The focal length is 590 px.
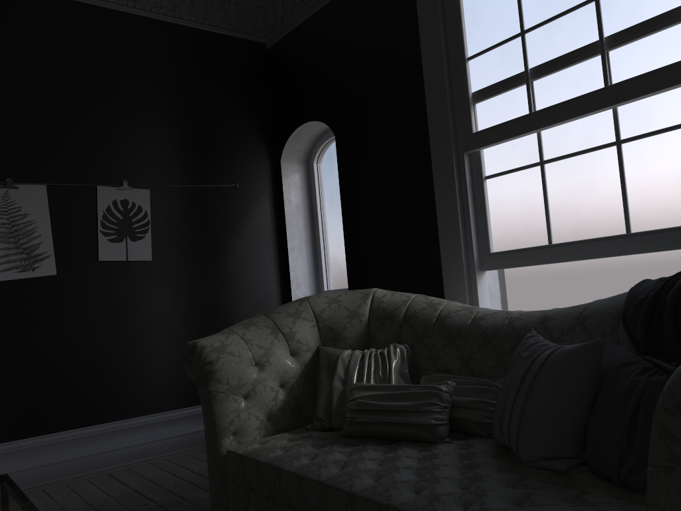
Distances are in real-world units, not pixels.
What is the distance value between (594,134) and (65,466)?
3976 millimetres

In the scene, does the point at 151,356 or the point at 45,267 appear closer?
the point at 45,267

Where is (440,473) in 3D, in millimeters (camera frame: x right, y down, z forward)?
(350, 721, 2065)

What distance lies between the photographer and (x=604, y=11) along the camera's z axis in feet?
9.42

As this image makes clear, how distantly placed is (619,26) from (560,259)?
3.81 ft

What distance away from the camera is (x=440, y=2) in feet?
12.0

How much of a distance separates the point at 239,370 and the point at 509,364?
1.32 metres

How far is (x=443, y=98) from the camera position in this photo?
3627 mm

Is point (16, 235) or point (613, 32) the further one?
point (16, 235)

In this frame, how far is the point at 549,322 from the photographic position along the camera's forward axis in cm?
258

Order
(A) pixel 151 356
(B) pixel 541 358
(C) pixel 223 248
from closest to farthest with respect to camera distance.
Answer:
(B) pixel 541 358 < (A) pixel 151 356 < (C) pixel 223 248

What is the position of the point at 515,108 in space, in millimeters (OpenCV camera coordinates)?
(975, -884, 3292)

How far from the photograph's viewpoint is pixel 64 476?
411cm

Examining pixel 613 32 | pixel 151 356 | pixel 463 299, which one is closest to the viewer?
pixel 613 32

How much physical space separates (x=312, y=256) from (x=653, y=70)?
11.1ft

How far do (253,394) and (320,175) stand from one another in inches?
115

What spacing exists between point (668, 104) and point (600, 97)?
11.9 inches

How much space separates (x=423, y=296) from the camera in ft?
10.9

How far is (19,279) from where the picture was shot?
4.09m

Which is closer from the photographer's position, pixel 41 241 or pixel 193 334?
pixel 41 241

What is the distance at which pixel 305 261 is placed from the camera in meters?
5.45

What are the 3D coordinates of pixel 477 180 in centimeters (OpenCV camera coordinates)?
(83, -52, 355)

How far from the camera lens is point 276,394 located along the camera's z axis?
308 cm
